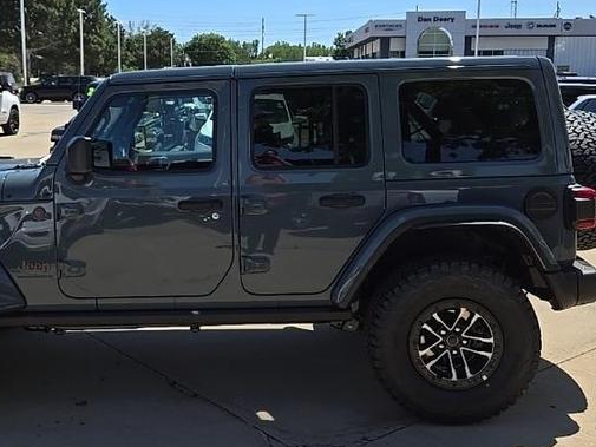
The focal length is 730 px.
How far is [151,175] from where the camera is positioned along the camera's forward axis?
3.80 meters

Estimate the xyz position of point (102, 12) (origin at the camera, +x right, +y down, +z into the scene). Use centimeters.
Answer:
(-2027, -2187, 7312)

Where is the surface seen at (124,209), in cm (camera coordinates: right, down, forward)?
(-90, -7, 376)

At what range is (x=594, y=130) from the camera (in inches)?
182

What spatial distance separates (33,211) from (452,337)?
2.29m

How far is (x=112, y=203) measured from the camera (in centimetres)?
376

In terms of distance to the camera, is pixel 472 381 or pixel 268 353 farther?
pixel 268 353

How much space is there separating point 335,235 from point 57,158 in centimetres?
152

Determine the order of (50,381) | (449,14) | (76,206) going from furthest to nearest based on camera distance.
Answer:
(449,14)
(50,381)
(76,206)

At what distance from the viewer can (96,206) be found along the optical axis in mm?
3756

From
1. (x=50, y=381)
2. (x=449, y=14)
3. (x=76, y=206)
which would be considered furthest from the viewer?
(x=449, y=14)

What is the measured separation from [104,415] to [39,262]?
929 mm

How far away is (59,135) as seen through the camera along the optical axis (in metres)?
4.21

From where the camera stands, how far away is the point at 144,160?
3.83 meters

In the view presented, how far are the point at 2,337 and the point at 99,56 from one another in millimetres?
70140

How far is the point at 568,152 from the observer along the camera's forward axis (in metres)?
4.01

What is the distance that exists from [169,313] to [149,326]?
128mm

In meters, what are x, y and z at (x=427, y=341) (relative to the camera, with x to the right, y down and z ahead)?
(0.67, 0.61, 3.98)

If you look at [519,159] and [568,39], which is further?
[568,39]

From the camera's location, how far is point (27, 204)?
373 centimetres

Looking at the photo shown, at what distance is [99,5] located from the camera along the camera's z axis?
72681 millimetres

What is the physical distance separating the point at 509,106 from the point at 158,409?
2530mm

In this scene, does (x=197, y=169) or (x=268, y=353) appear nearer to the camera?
(x=197, y=169)
